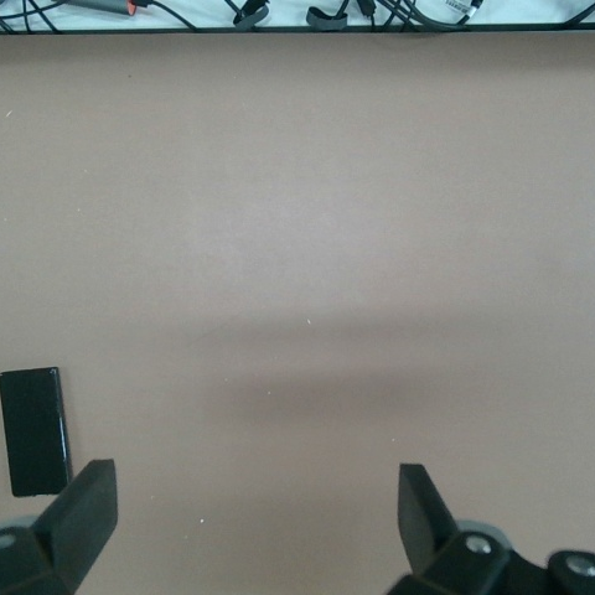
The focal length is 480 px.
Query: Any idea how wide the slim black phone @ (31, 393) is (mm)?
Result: 77 millimeters
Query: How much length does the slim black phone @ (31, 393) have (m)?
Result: 0.155 meters
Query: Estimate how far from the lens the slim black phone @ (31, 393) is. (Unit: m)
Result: 0.581 meters
